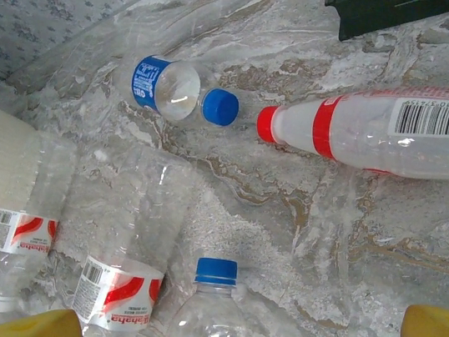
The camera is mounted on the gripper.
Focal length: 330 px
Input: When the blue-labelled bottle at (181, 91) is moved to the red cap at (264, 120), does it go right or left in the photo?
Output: Right.
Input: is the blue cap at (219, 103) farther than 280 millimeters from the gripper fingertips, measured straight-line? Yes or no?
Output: No.
